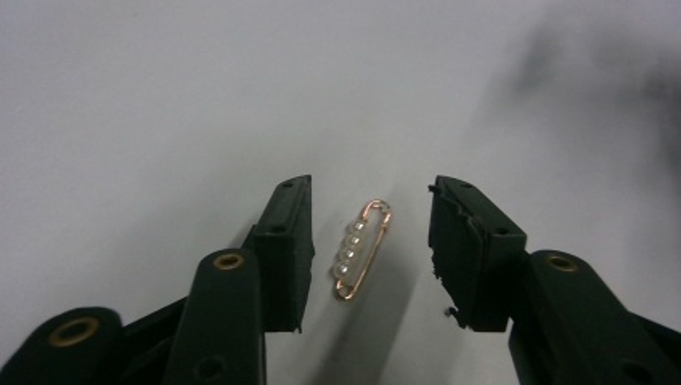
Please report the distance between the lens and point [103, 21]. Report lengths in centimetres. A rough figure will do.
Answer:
16
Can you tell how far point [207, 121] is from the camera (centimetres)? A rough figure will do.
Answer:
14
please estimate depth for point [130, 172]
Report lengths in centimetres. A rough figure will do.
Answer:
12
